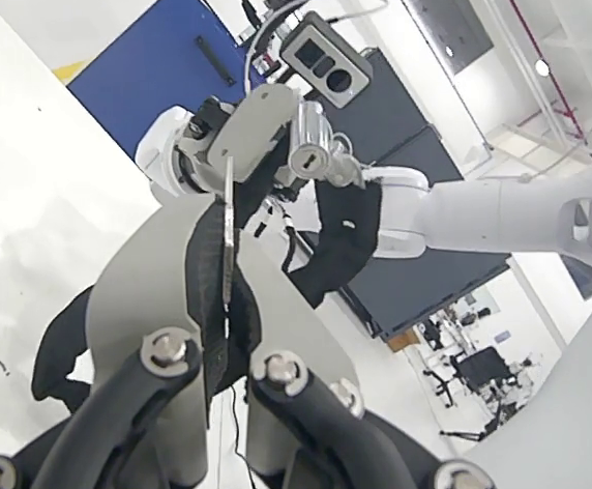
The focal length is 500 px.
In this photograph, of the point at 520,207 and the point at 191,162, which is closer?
the point at 191,162

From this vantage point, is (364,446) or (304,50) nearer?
(364,446)

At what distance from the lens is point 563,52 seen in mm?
6288

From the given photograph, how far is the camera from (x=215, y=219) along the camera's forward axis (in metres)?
0.126

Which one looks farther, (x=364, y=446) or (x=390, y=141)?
(x=390, y=141)

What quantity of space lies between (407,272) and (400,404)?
1207 mm

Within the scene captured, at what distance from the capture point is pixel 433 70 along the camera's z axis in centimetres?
660.2

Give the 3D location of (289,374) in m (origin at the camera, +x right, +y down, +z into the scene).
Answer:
(-0.001, 0.023, 0.088)

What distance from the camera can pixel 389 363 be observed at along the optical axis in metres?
5.139

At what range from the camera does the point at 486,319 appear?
6.368 m

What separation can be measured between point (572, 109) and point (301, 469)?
25.276 ft

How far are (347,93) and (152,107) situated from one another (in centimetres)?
90.9

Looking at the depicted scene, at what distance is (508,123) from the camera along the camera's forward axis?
22.817 feet

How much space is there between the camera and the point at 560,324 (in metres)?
6.094

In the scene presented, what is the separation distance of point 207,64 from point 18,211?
82.4cm

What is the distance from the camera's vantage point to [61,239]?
470 millimetres

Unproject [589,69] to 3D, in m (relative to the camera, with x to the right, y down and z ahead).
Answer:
(3.396, -2.024, 6.071)
